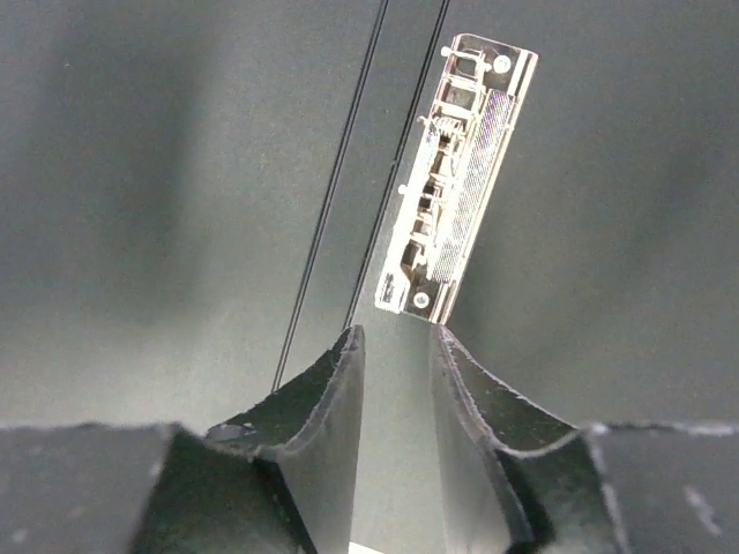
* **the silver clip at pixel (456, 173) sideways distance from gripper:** Right by 2.1 centimetres.
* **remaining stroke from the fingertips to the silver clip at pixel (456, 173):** 6.1 centimetres.
